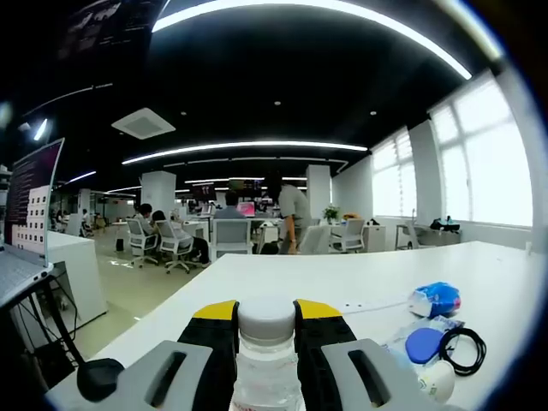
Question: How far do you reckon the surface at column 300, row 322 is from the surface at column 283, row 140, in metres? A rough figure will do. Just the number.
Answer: 4.6

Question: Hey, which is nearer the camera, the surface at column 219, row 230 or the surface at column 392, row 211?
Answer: surface at column 219, row 230

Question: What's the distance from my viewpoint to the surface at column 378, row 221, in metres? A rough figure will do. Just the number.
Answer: 3.7

